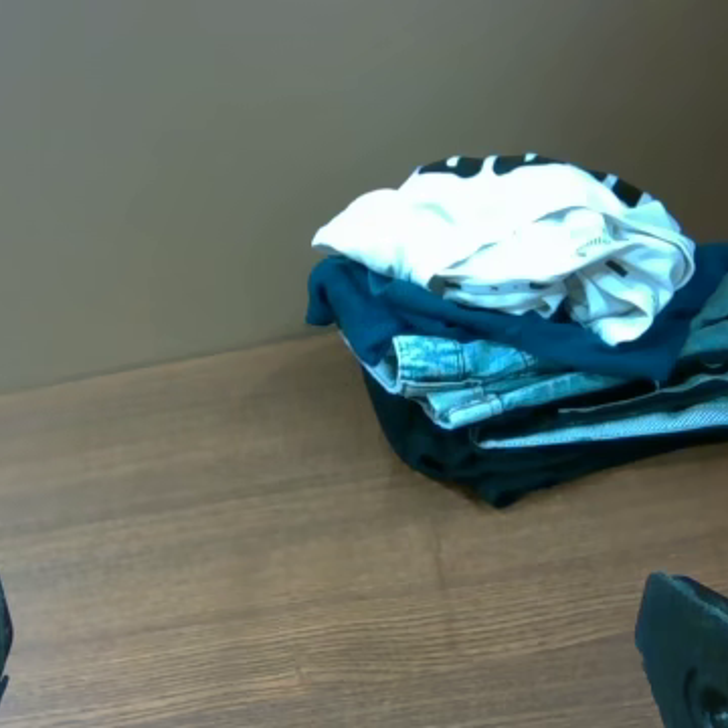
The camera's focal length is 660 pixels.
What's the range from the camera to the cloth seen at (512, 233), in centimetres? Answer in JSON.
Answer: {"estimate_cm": 40.1}
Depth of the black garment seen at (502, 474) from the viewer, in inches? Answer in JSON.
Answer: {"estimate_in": 15.3}
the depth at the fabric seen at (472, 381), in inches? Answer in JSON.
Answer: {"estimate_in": 16.0}
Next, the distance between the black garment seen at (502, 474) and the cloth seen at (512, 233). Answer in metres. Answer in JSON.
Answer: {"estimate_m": 0.146}
